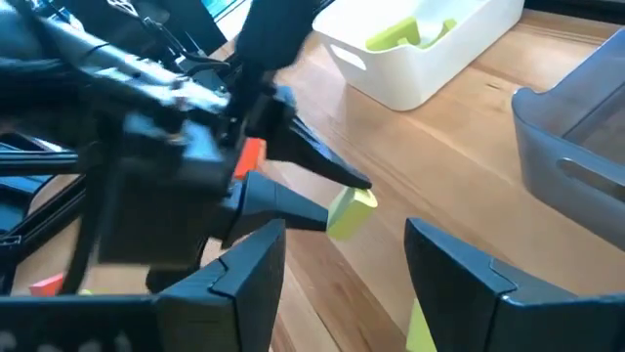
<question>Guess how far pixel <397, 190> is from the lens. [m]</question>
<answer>0.283m</answer>
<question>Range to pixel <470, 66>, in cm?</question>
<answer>33.1cm</answer>
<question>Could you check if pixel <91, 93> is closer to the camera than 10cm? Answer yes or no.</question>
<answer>no</answer>
